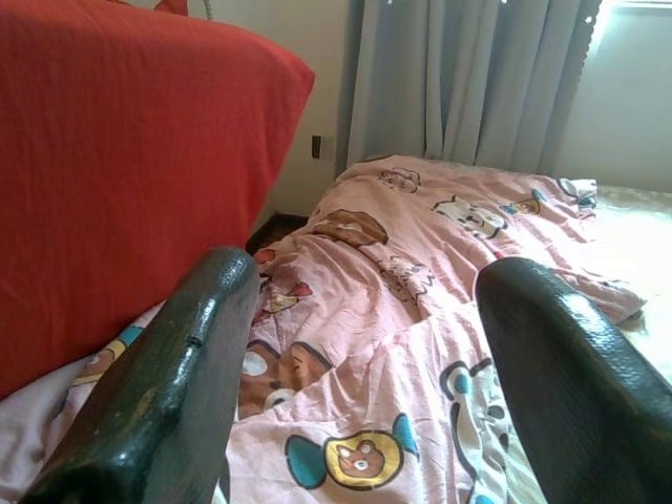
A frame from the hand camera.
From where this photo was taken, how far away is point x=87, y=328?
447 millimeters.

From where this photo was taken, how far away is point x=421, y=420?
448 millimeters.

From where this photo was taken, how far away is point x=244, y=421?
435 millimeters.

From where this photo was taken, how far away is point x=442, y=382?
506 millimeters.

